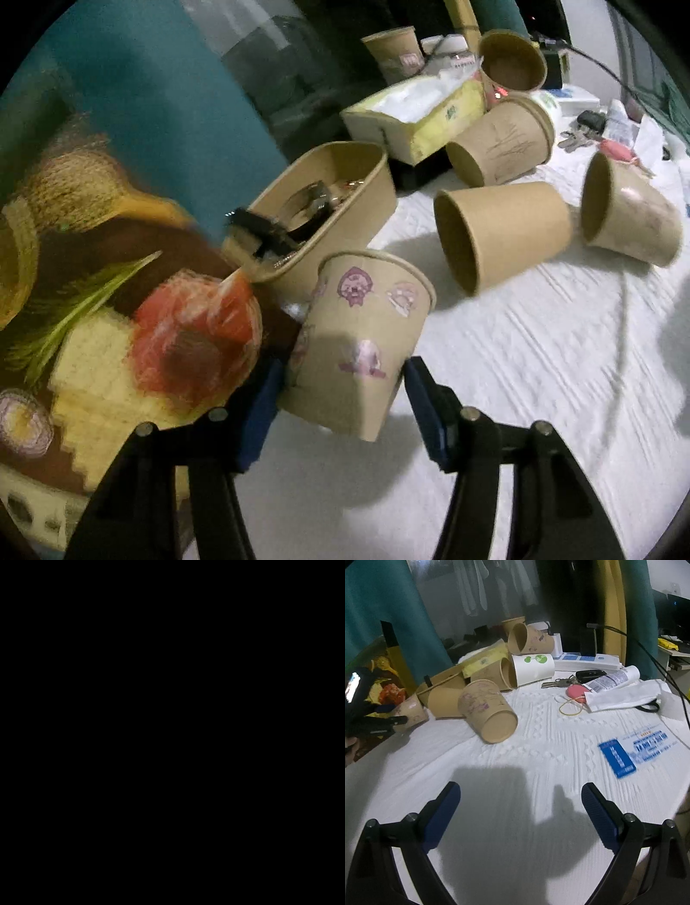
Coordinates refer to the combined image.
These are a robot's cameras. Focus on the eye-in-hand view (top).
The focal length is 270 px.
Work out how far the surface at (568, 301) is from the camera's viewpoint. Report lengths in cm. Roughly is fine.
around 13 cm
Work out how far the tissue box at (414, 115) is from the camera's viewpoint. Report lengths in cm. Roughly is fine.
around 18 cm
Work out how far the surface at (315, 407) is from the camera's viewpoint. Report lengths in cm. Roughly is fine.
around 10 cm
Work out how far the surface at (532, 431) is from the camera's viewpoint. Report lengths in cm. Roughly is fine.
around 6 cm
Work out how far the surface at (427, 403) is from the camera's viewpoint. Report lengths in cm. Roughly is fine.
around 8 cm
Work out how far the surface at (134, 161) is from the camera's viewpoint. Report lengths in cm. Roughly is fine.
around 15 cm
